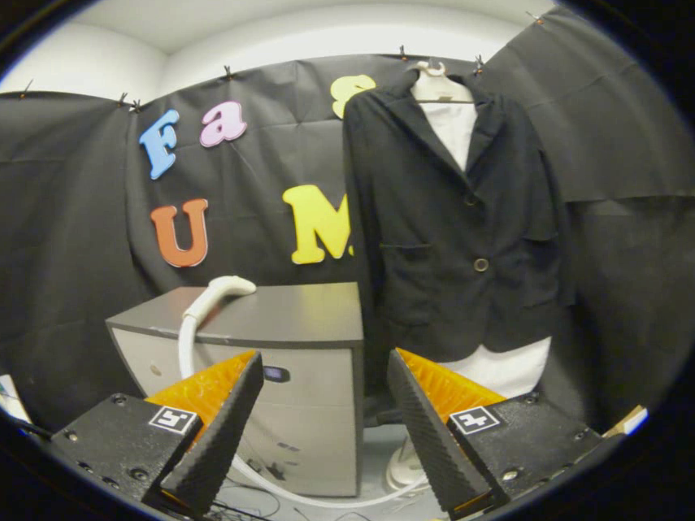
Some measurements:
Prompt: How far is the grey cabinet seen at (x=284, y=321) away from pixel (x=259, y=124)? Answer in a sentence.
Response: A string stretched from the grey cabinet seen at (x=284, y=321) to pixel (x=259, y=124) would measure 83.1 cm.

Prompt: How far is pixel (x=206, y=316) from me, looking through this camera? Answer in a sentence.
Response: Pixel (x=206, y=316) has a depth from the camera of 45.1 cm.

Prompt: Please tell me the depth of the dark jacket seen at (x=454, y=224) as seen from the camera. Answer in a sentence.
Response: The dark jacket seen at (x=454, y=224) sits 41.9 cm from the camera.

